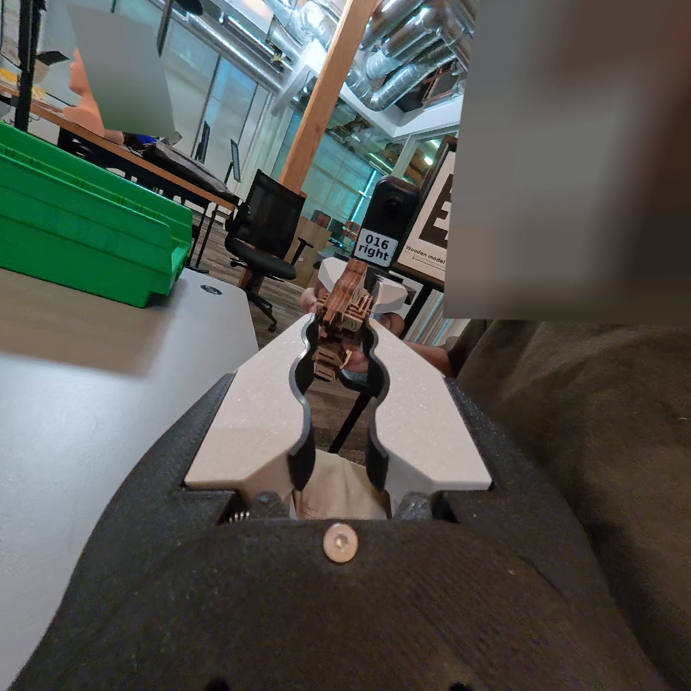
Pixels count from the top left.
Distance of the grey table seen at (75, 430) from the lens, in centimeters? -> 17.3 cm.
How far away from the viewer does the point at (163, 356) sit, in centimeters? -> 27.5 cm.
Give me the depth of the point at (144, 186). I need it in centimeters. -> 136.9 cm.
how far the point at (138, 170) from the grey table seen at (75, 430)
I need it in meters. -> 1.611 m.
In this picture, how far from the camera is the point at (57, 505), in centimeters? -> 13.8 cm.
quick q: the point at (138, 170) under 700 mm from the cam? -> Nope.
